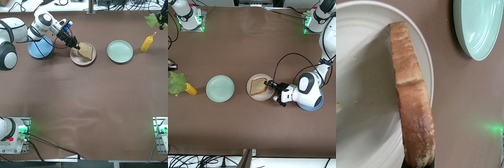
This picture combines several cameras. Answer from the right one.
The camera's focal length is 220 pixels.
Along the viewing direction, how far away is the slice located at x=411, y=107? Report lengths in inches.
The slice located at x=411, y=107 sits about 4.7 in away.
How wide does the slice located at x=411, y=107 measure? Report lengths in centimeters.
About 1.6 cm across.
